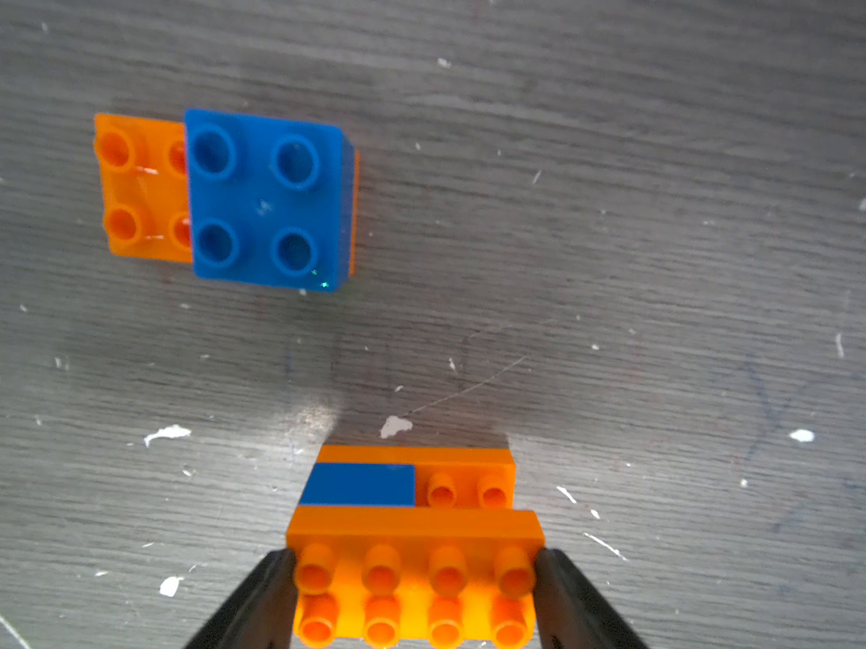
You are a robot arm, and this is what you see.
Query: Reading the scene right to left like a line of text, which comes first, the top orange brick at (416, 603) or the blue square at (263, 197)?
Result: the top orange brick
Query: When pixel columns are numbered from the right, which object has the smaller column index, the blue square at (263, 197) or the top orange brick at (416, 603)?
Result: the top orange brick
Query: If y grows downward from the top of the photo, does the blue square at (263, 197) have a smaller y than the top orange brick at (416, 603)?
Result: yes
